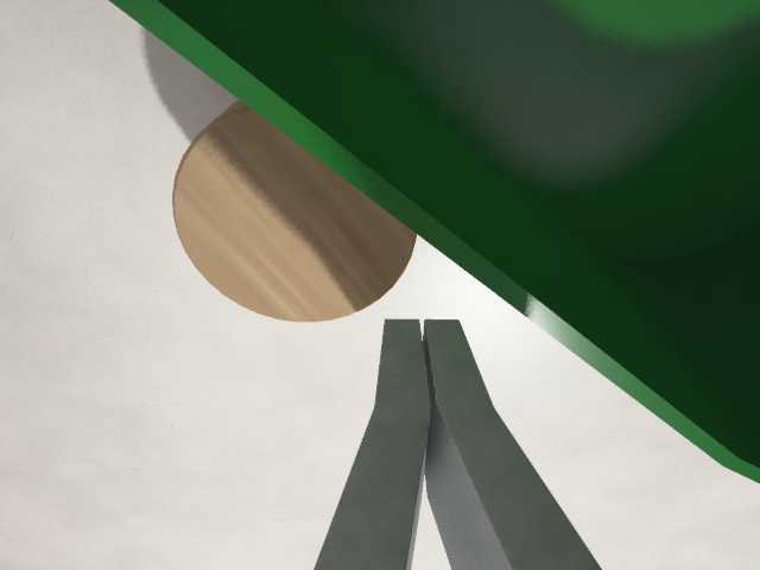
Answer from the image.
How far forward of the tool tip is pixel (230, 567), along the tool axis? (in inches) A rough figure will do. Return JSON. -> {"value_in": 2}
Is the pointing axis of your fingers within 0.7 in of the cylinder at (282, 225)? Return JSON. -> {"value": false}
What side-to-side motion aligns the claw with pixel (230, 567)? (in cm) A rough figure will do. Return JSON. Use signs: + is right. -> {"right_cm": -9}
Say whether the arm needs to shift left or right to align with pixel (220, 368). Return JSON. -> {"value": "left"}
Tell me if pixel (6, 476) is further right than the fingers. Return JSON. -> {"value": false}
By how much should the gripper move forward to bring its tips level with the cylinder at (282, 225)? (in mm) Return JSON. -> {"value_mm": 15}
